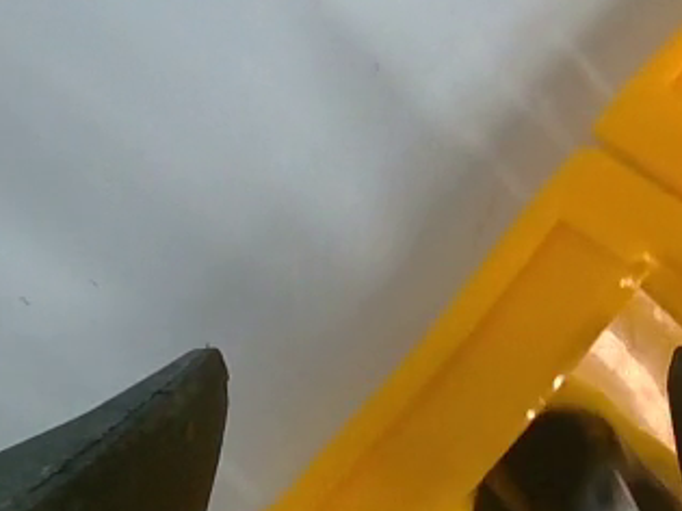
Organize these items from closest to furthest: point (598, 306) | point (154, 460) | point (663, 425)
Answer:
point (154, 460) → point (598, 306) → point (663, 425)

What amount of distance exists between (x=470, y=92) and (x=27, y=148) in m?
0.09

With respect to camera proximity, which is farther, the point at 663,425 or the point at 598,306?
the point at 663,425

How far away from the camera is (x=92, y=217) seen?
187 millimetres

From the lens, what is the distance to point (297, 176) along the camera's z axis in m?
0.19

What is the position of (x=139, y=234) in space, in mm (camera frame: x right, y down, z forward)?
(-42, -4, 188)

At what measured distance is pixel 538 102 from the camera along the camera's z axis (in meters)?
0.19

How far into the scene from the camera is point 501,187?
0.19m

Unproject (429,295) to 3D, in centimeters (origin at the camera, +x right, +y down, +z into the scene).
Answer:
(2.1, 0.9, 19.6)

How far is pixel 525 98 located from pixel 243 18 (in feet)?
0.21

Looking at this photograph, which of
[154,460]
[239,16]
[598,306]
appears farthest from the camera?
[239,16]

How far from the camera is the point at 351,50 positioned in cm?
18.5

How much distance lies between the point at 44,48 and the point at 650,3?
0.13 m

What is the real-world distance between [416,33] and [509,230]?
0.05m

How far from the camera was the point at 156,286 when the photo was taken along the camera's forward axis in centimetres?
19.0

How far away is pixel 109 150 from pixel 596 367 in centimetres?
12.1

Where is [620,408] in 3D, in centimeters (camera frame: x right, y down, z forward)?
(6.9, 3.8, 20.1)

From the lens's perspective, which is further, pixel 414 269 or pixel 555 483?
pixel 414 269

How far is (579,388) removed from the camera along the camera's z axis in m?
0.20

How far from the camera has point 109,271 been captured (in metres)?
0.19

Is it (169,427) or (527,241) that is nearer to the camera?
(169,427)

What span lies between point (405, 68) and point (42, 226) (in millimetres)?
84

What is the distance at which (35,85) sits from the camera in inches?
7.12
